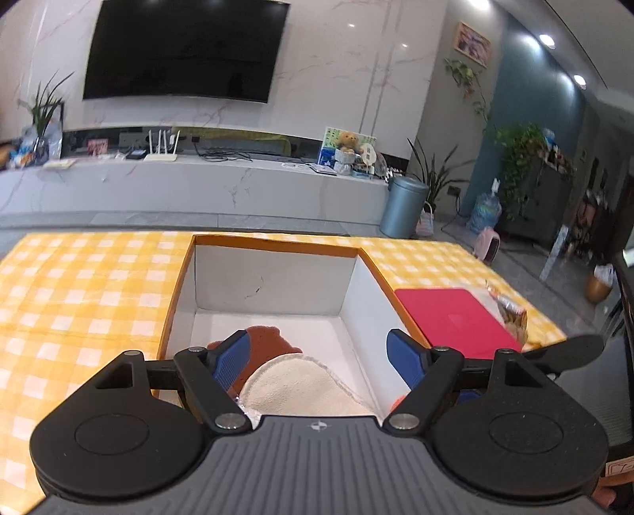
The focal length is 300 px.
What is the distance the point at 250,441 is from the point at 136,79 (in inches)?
75.35

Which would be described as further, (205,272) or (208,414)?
(205,272)

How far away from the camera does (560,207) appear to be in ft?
8.680

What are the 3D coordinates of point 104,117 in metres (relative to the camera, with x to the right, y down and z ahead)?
(-1.346, -0.922, 1.332)

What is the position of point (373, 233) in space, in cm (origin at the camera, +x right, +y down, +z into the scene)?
(35.4, -19.8, 191.1)

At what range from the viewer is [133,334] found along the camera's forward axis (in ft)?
0.996

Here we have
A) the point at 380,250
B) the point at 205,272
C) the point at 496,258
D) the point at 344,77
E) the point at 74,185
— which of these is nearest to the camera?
the point at 205,272

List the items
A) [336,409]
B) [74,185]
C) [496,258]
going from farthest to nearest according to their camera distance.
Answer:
[496,258]
[74,185]
[336,409]

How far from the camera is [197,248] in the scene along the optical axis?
0.330 metres

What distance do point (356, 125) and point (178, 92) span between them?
1.195 metres

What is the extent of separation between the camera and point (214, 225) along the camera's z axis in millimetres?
1541

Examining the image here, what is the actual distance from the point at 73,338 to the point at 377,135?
6.985 ft

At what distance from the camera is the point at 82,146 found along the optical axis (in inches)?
53.79

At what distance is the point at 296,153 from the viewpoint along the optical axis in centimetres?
190.8

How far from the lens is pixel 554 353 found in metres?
0.142

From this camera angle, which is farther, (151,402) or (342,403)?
(342,403)

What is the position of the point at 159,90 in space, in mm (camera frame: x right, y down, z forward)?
(-922, -1006, 1313)

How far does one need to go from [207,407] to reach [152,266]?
44.6 centimetres

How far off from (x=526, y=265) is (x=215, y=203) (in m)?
2.486

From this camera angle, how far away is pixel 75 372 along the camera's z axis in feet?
0.742

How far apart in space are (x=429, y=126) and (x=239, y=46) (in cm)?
152.8

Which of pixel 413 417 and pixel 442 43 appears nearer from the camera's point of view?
pixel 413 417

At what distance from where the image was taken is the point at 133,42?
1.084 metres
